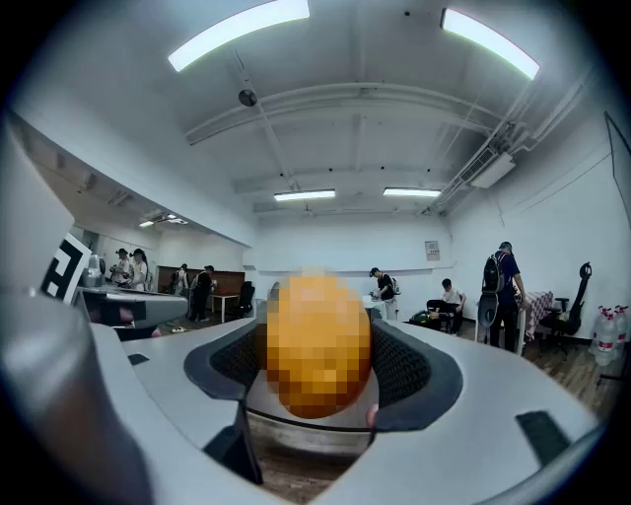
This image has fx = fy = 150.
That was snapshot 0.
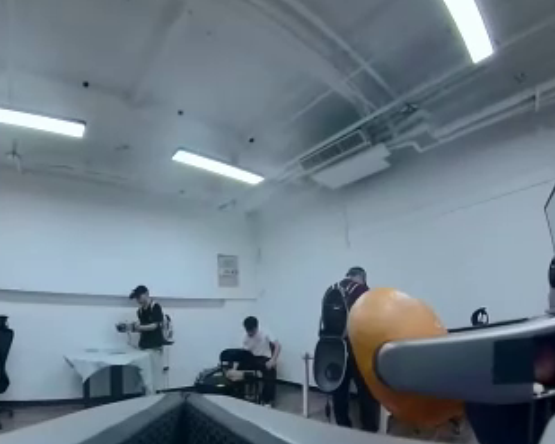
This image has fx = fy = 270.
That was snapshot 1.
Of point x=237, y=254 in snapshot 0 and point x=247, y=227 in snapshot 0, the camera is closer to point x=247, y=227 in snapshot 0.
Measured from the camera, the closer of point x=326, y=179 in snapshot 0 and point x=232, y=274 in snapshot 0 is point x=326, y=179 in snapshot 0.
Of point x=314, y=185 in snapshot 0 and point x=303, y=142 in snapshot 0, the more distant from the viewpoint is point x=314, y=185 in snapshot 0.
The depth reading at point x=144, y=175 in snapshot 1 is 13 feet.
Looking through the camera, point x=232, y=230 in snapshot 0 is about 12 feet away.
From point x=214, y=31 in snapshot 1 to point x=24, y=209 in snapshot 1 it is 11 feet.
